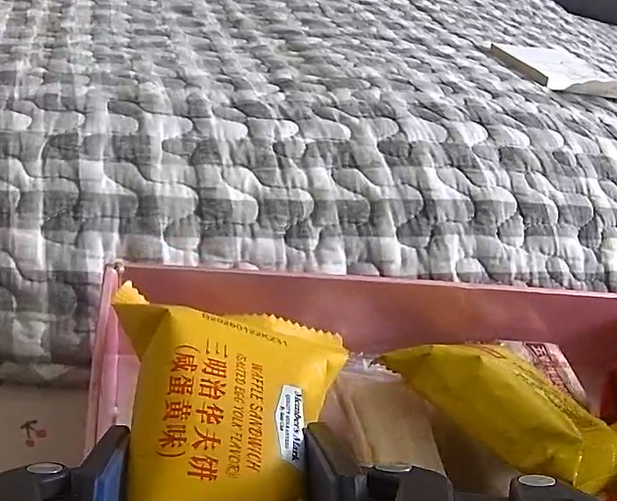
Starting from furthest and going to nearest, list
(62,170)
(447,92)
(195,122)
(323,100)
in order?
(447,92) → (323,100) → (195,122) → (62,170)

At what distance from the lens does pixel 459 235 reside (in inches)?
11.56

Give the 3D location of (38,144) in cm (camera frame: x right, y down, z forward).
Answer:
(-11.6, -4.7, 26.6)

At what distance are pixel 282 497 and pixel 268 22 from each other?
398 millimetres

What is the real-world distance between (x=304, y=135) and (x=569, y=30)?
47.6 cm

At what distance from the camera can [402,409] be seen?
0.218 metres

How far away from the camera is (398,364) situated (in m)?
0.221

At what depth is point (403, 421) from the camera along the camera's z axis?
0.214m

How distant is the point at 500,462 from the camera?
0.638 ft

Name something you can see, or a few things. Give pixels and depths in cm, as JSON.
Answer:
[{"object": "yellow pillow pack", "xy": [494, 417], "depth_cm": 19.5}, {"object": "yellow waffle packet", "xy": [221, 457], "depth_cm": 12.4}, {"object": "pink box", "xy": [397, 303], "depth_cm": 25.2}, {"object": "grey checked quilt", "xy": [221, 114], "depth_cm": 31.0}]

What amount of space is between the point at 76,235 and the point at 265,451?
0.511 ft

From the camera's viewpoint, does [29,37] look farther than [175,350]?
Yes

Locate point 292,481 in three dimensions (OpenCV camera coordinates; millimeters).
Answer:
(-2, 46, 126)

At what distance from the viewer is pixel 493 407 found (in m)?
0.197

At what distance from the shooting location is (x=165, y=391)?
0.133m

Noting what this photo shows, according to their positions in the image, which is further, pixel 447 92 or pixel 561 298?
pixel 447 92

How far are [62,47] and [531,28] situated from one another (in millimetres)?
453

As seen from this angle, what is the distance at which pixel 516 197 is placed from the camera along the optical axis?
311 mm
